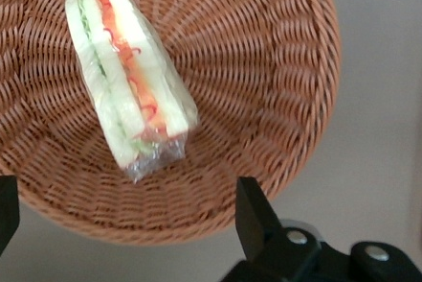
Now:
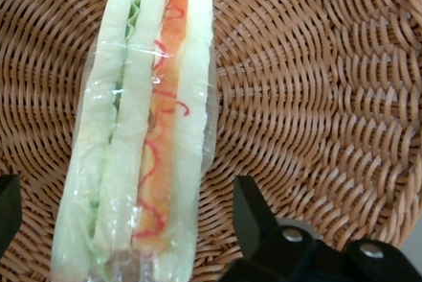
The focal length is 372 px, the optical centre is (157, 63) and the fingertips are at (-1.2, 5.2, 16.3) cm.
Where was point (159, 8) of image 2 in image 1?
[96, 10]
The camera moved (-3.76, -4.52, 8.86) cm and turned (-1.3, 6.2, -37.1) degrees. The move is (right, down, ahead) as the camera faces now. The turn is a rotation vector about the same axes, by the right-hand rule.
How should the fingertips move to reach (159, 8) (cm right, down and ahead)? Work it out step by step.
Match in image 1: (96, 10)
Lens distortion: small
Corrected for the turn = (96, 10) rotated by (1.3, -6.2, 37.1) degrees = (105, -39)
Shift in x = 105 - 159 = -54 px
Pixels from centre = 105 - 157 = -52 px
Depth = (focal length × move right - pixels from centre × move ahead) / shift = (372 × (-3.76) - (-52) × 8.86) / (-54) = (-1398.72 - (-460.72)) / (-54) = -938 / (-54) = 17.4 cm
Right of the camera = (x - centre x) × depth / focal length = (159 - 157) × 17.4 / 372 = 0.1 cm
Down from the camera = (y - centre y) × depth / focal length = (8 - 63) × 17.4 / 372 = -2.6 cm
Offset = (right, down, depth) - fingertips = (0.1, -2.6, 17.4) - (-1.2, 5.2, 16.3) = (1.3, -7.8, 1.1) cm
Is that point where the fingertips would close? no
